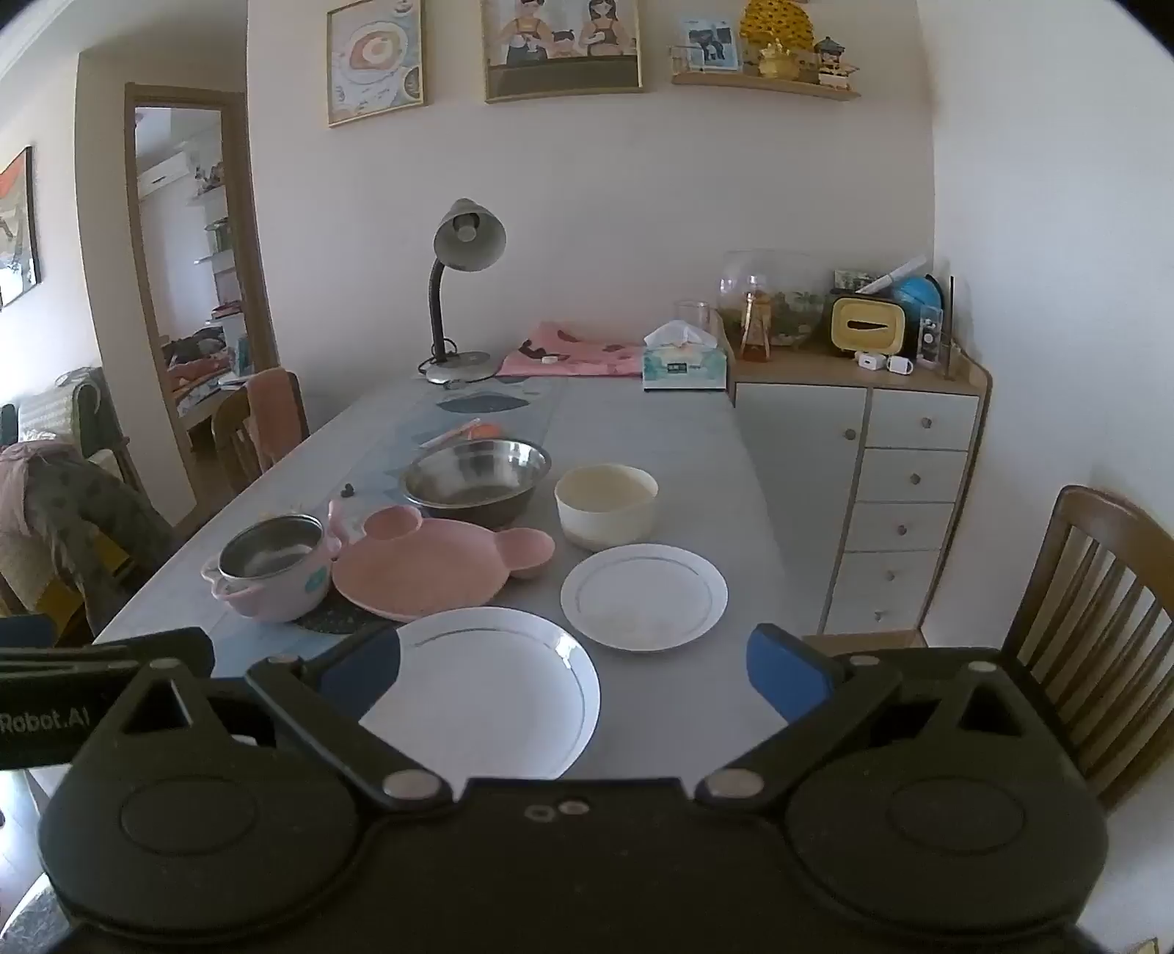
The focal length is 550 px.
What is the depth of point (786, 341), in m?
1.179
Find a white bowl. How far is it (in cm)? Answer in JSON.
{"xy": [609, 518], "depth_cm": 55.5}
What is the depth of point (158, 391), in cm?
193.5
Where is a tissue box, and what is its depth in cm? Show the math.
Position in the image: (670, 365)
Opposite edges: (642, 367), (726, 366)
Span in the image = √((726 - 642)² + (367 - 366)²) = 84 px
Actual span ≈ 16.2 cm
Depth = focal length · actual span / span in the image = 550 · 16.2 / 84 = 106.1 cm
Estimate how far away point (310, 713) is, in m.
0.068
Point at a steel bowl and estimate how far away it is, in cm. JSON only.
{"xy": [475, 481], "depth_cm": 72.1}
